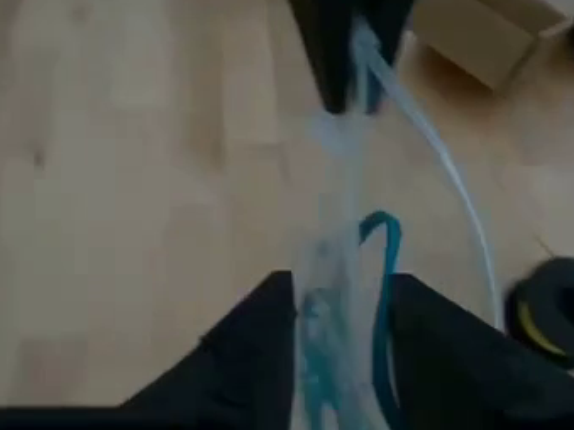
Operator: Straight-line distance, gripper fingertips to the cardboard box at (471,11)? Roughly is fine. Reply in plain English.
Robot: It measures 0.38 m.
